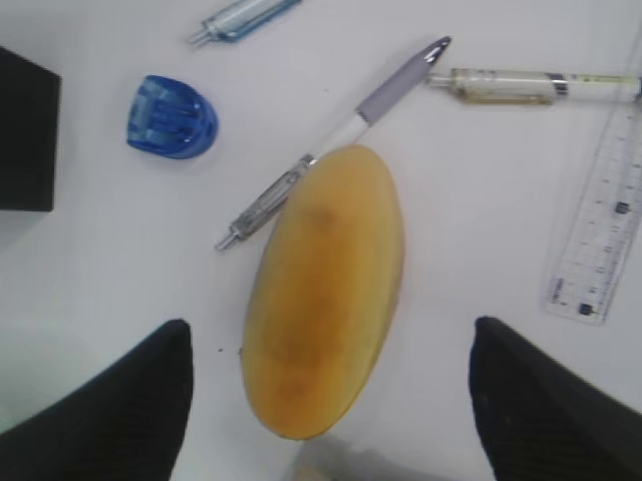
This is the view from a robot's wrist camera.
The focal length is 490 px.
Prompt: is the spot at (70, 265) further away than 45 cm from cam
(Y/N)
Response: N

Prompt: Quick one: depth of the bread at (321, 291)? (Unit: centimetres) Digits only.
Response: 18.2

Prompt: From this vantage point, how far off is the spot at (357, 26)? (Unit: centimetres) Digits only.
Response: 24.3

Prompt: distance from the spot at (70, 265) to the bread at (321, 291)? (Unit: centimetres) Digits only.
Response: 15.0

